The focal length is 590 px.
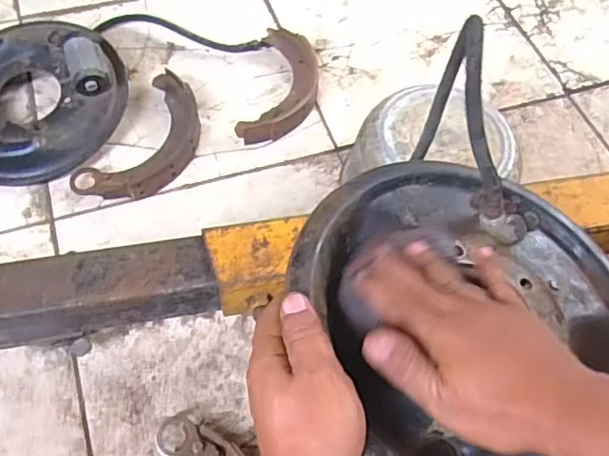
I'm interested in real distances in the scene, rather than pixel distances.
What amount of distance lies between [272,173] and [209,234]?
25.6 cm

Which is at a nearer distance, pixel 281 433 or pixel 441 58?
pixel 281 433

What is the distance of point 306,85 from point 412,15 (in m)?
0.26

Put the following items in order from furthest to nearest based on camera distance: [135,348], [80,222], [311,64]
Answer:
[311,64] > [80,222] > [135,348]

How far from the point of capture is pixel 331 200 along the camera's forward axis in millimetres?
432

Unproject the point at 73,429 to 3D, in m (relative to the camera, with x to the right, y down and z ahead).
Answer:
(-0.253, 0.221, 0.650)

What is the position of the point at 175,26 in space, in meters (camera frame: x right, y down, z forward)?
(-0.205, -0.319, 0.939)

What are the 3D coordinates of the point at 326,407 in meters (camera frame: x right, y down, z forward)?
(0.012, 0.095, 0.315)

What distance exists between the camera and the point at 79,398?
0.67m

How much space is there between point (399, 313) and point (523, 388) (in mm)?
88

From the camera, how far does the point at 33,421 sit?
0.65 meters

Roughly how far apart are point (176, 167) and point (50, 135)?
0.17m

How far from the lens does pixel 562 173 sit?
2.864 ft

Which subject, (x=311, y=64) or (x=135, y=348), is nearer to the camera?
(x=135, y=348)

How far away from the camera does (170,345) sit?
703 millimetres

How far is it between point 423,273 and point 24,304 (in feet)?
1.21

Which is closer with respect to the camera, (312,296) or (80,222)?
(312,296)

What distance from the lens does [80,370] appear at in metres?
0.68

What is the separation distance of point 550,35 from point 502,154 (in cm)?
41.2

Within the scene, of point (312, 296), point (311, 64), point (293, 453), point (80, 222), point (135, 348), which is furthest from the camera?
point (311, 64)

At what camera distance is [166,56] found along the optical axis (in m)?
0.93

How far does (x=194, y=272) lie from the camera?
57.5 cm

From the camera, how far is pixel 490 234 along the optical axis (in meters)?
0.46
